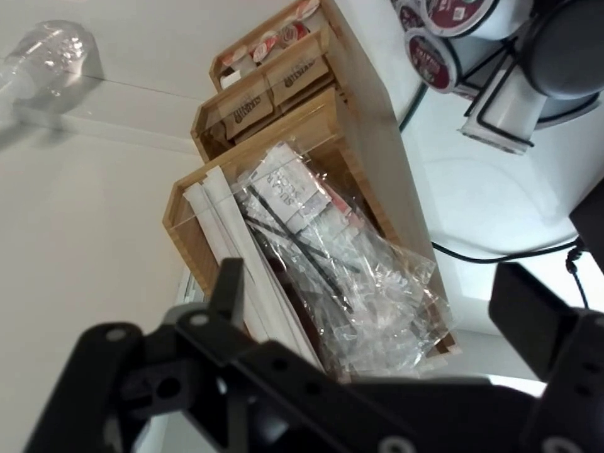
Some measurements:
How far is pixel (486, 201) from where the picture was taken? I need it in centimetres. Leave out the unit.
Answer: 80.0
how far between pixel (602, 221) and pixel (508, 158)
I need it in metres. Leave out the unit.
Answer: 0.179
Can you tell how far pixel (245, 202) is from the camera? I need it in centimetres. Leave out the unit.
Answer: 39.4
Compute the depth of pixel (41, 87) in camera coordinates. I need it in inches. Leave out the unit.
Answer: 20.9
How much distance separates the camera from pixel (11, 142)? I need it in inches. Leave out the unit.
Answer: 21.3
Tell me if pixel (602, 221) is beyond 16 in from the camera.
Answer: yes
